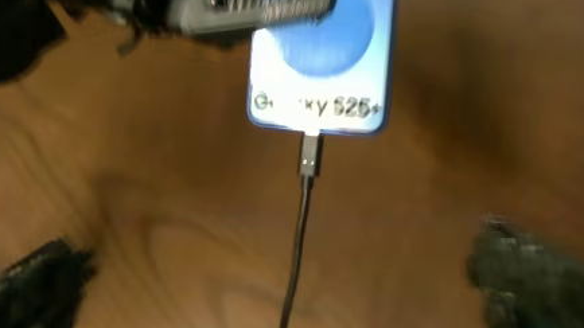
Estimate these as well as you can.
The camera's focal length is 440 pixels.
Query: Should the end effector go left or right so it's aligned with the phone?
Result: right
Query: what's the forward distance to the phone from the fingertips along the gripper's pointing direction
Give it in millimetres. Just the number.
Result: 142
